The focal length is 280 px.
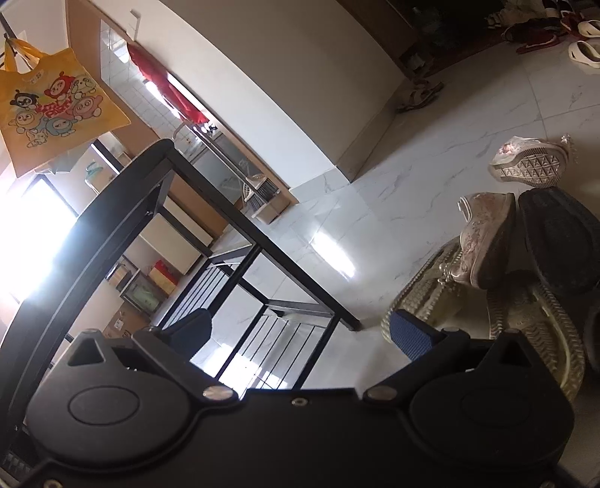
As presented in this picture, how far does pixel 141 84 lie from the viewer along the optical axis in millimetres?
2386

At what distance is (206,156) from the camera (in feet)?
8.784

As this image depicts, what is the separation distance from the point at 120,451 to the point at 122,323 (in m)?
2.833

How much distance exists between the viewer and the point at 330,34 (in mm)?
1157

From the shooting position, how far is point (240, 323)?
0.913 metres

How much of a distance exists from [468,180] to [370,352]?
43.8cm

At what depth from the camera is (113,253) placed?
511 millimetres

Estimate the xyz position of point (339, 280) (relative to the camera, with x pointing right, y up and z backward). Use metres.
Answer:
(0.096, -0.087, -0.684)

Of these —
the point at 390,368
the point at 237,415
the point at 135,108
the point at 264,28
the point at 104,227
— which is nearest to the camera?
the point at 237,415

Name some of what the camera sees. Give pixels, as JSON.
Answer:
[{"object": "pink floral shoe", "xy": [484, 240]}, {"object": "black-soled shoe", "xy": [555, 237]}, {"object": "yellow cartoon bag", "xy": [53, 113]}]

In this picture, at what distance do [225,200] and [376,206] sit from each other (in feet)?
1.718

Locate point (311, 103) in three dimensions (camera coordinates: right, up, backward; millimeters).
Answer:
(46, 573, -1038)

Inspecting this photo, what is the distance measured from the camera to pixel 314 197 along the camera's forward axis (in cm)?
128.8

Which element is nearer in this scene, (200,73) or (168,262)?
(200,73)

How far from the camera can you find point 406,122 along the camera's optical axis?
1.131 meters

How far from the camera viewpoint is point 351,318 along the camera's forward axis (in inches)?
19.94

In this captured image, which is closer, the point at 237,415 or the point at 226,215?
the point at 237,415

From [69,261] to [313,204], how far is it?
1.062 meters
